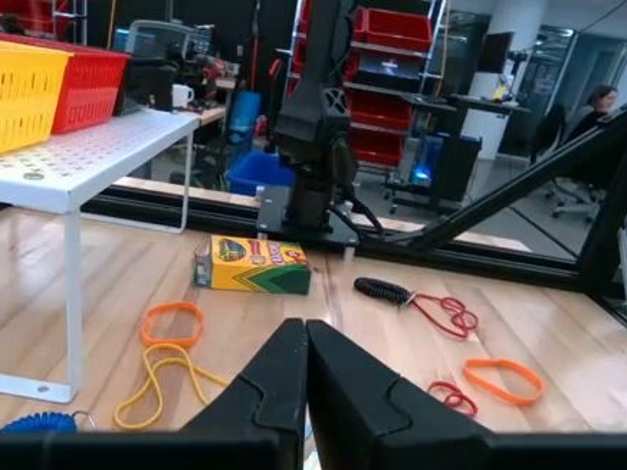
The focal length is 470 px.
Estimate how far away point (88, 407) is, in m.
0.284
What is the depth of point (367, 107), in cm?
359.2
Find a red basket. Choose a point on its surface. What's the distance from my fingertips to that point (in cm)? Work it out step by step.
Where the fingertips would meet: at (307, 344), depth ≈ 11.0 cm
Red basket: at (396, 29), depth ≈ 358.8 cm
Ahead = object depth - fingertip depth = 358.8 - 11.0 = 347.8 cm
Right of the fingertips ≈ 101.4 cm
Down from the fingertips ≈ -182.8 cm
Total distance = sqrt(ahead^2 + right^2 + down^2) = sqrt(347.8^2 + 101.4^2 + (-182.8)^2) = 405.8 cm
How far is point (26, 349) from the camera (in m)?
0.323
